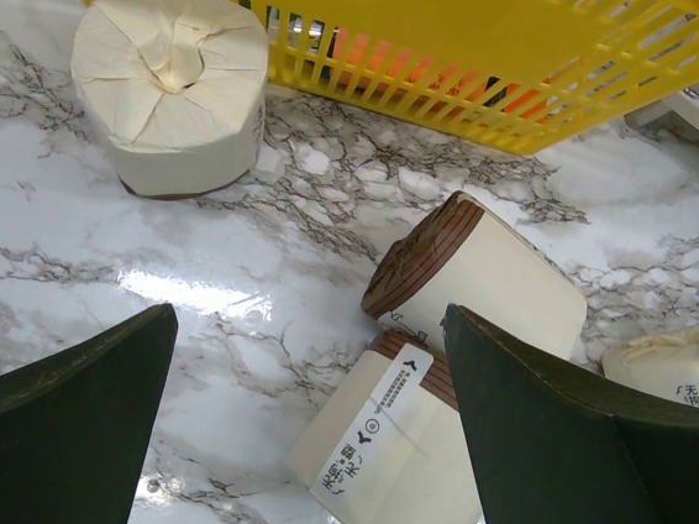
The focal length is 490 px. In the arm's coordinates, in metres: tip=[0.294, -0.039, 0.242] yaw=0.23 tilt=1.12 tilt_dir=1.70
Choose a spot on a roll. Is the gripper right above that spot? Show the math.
Roll: at (169, 59)
Going straight down, the gripper lands at: (260, 350)
Gap right in the image ~ -0.066 m
Gap up in the image ~ 0.165 m
Image right, in the arm's axes = (cos(yaw), sin(yaw)) = (cos(0.23), sin(0.23)) = (0.974, 0.228)
Image up, in the arm's axes = (-sin(yaw), cos(yaw)) = (-0.228, 0.974)
Move = gap right * image right + gap up * image up = -0.066 * (0.974, 0.228) + 0.165 * (-0.228, 0.974) = (-0.102, 0.146) m
New position = tip + move = (0.294, -0.039) + (-0.102, 0.146) = (0.192, 0.107) m
Length of the move = sqrt((-0.102)**2 + 0.146**2) = 0.178 m
Lined up (within 0.02 m)? 0.178 >= 0.02, so no
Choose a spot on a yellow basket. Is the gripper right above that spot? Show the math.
Yellow basket: at (506, 52)
Going straight down, the gripper lands at: (260, 350)
Gap right in the image ~ 0.133 m
Gap up in the image ~ 0.170 m
Image right, in the arm's axes = (cos(yaw), sin(yaw)) = (cos(0.23), sin(0.23)) = (0.974, 0.228)
Image up, in the arm's axes = (-sin(yaw), cos(yaw)) = (-0.228, 0.974)
Move = gap right * image right + gap up * image up = 0.133 * (0.974, 0.228) + 0.170 * (-0.228, 0.974) = (0.091, 0.196) m
New position = tip + move = (0.294, -0.039) + (0.091, 0.196) = (0.385, 0.157) m
Length of the move = sqrt(0.091**2 + 0.196**2) = 0.216 m
Lined up (within 0.02 m)? 0.216 >= 0.02, so no
